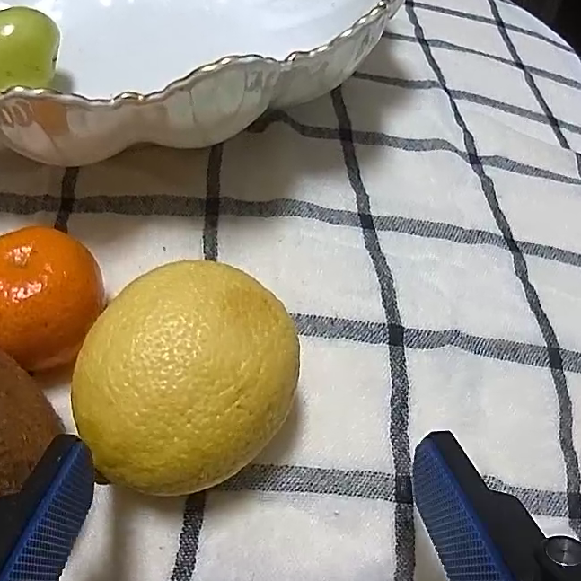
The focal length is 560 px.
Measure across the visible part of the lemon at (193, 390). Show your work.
Physical size ≈ 5.0 cm
Edges: (106, 307), (258, 451)
Size in the image = √((258 − 106)² + (451 − 307)²) = 209 px
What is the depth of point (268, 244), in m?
0.20
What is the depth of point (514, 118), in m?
0.26
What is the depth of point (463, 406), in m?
0.17
